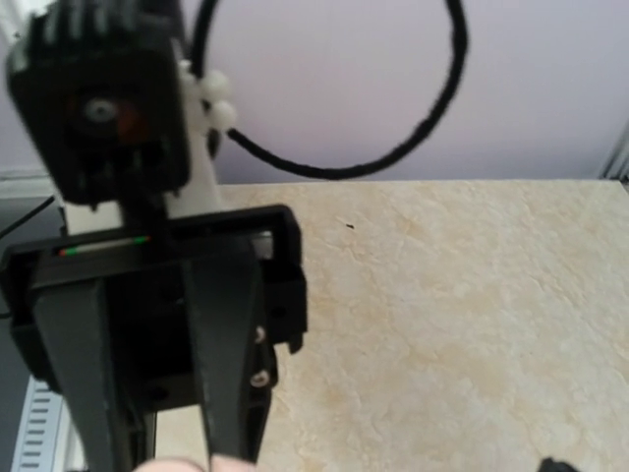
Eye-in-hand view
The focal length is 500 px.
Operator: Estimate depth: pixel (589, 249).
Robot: 63.9 cm or so.
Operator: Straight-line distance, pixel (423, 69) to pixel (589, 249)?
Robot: Just about 33.6 cm.
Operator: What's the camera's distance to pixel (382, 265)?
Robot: 59.7 cm or so.
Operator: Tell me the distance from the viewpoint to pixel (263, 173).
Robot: Looks like 73.2 cm.
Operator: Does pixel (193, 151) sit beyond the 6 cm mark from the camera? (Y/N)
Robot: Y.
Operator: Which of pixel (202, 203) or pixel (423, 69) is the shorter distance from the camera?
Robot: The closer one is pixel (202, 203).
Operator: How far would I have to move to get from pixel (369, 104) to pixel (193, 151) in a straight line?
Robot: Roughly 55.6 cm in a straight line.
